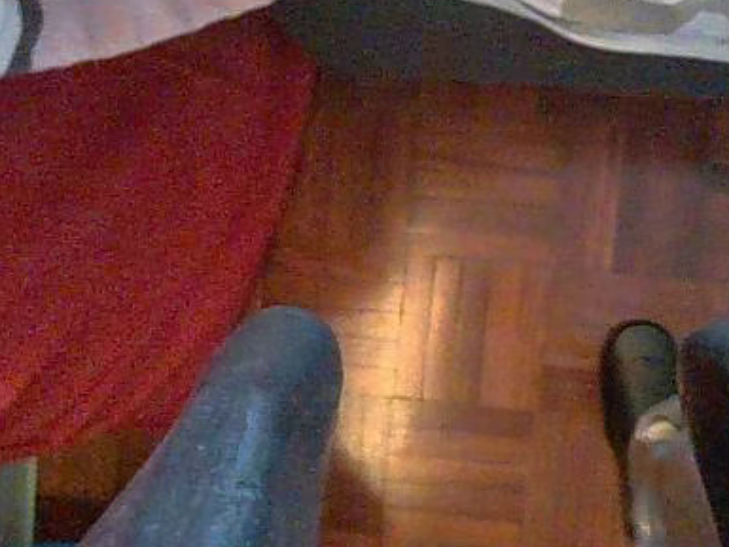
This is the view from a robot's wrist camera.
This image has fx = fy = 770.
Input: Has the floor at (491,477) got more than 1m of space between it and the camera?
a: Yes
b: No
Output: b
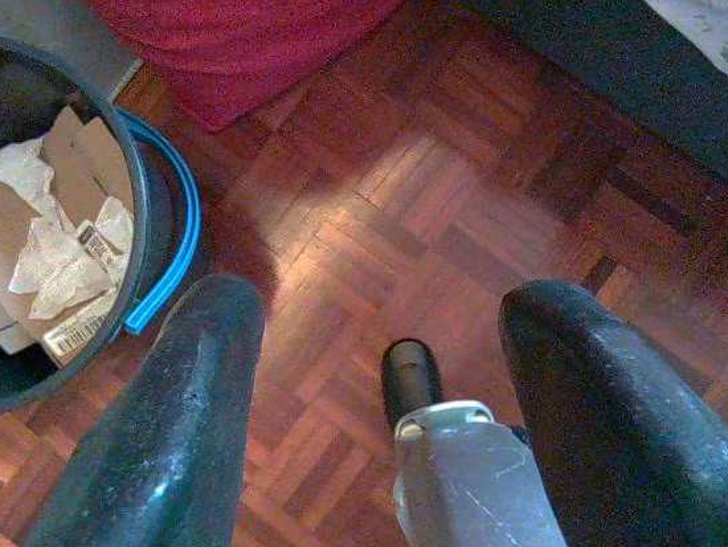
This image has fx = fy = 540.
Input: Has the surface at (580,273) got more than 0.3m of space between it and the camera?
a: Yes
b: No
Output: a
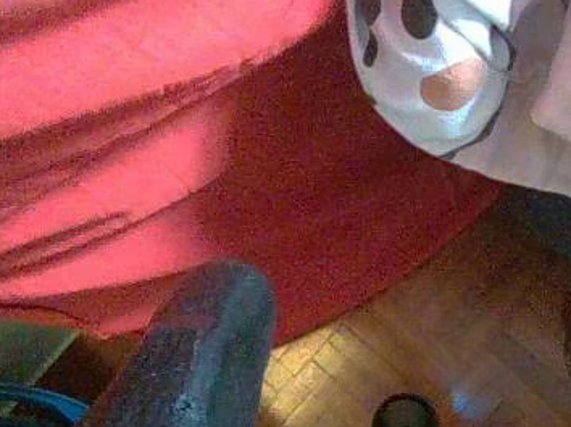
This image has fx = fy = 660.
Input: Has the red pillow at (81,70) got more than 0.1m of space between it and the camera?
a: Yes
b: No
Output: a
